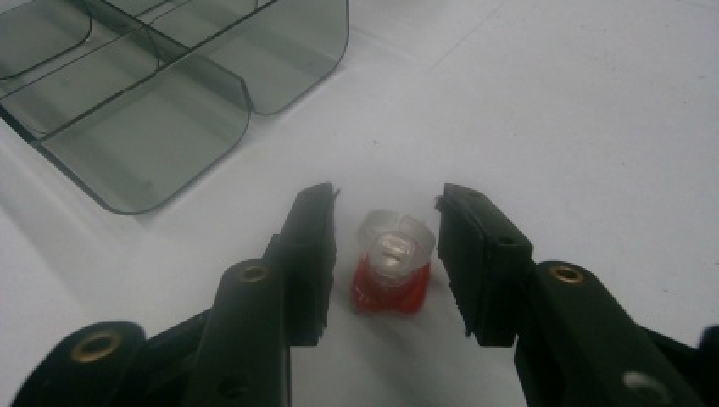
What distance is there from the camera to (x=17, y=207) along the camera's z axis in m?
0.132

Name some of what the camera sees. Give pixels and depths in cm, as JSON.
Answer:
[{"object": "box", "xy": [153, 94], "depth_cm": 16.2}]

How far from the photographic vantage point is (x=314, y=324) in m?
0.074

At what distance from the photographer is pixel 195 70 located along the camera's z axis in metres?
0.172

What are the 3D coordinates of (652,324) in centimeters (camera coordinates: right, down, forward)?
(8.5, 3.5, 10.6)

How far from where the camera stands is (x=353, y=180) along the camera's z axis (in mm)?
136

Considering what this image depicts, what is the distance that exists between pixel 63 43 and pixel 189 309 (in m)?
0.167

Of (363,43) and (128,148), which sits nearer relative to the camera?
(128,148)

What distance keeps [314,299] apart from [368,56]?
0.453 ft

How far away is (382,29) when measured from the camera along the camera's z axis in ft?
0.624

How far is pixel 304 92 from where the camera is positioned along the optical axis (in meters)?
0.163

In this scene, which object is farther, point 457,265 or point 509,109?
point 509,109

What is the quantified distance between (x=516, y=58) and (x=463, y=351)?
141 millimetres

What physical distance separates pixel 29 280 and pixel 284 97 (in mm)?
110

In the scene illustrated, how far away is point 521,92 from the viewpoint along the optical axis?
162 mm

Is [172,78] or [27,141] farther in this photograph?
[172,78]

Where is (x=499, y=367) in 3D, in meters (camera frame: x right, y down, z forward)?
(0.038, 0.045, 0.100)

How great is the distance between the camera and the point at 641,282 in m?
0.113
